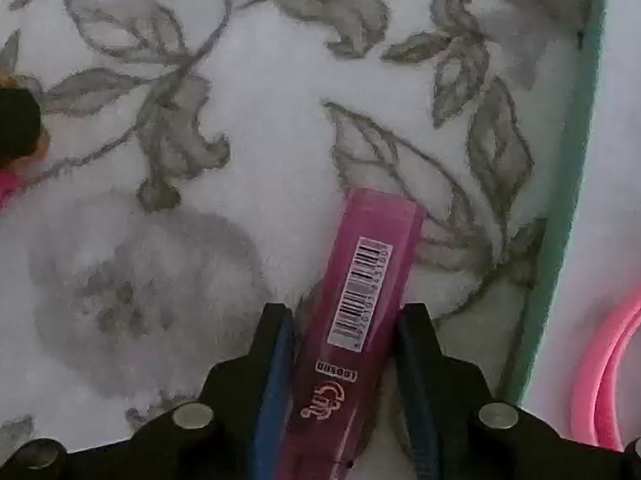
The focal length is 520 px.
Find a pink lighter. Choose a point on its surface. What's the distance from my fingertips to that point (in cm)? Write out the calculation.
Where the fingertips would meet: at (343, 325), depth ≈ 12.9 cm
Pink lighter: at (352, 328), depth ≈ 11.7 cm
Forward = object depth − fingertip depth = 11.7 − 12.9 = -1.2 cm
Right of the fingertips ≈ 0.2 cm
Down from the fingertips ≈ -0.3 cm
Distance = √(forward² + right² + down²) = √((-1.2)² + 0.2² + (-0.3)²) = 1.3 cm
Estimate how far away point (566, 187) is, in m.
0.114
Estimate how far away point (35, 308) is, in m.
0.129
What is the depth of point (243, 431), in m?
0.078
